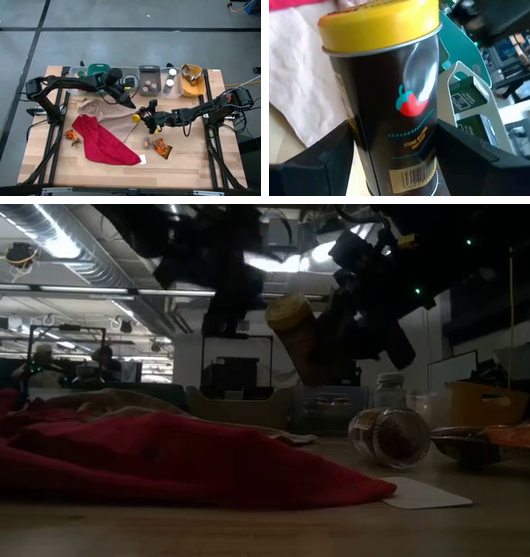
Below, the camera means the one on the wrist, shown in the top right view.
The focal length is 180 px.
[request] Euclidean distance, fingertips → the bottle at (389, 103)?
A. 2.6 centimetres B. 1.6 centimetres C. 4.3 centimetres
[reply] C.
